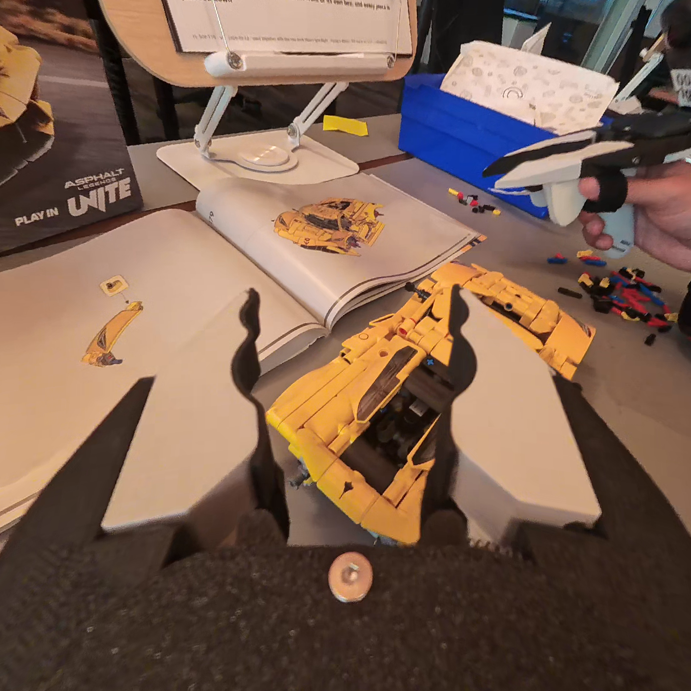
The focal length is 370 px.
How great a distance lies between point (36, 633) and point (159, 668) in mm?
20

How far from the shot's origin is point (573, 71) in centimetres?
51.0

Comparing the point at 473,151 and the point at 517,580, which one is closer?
the point at 517,580

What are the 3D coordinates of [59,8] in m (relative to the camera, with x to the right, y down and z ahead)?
(-0.193, -0.230, 0.242)

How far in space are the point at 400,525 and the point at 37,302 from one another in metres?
0.279

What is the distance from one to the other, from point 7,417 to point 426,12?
0.819 metres

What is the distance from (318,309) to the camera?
27.9 centimetres

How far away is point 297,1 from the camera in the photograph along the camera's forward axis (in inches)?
12.38

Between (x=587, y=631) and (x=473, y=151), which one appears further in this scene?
(x=473, y=151)

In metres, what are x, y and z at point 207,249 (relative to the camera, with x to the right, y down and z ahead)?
(-0.113, -0.081, 0.306)

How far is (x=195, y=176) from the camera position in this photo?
41.9 centimetres

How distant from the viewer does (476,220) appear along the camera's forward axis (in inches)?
17.84

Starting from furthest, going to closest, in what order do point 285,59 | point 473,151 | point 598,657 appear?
point 473,151, point 285,59, point 598,657

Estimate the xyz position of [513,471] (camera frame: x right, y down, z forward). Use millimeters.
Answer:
(31, 23, 68)

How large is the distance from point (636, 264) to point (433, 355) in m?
0.404

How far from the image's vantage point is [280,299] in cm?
28.1

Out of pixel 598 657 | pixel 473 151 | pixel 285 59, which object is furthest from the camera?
pixel 473 151

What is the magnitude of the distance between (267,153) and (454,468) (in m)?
0.504

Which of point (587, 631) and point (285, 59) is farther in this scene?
point (285, 59)

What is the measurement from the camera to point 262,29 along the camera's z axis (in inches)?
11.90

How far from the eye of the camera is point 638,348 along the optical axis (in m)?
0.327

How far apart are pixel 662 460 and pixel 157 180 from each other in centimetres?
52.6

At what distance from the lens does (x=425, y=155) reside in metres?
0.555
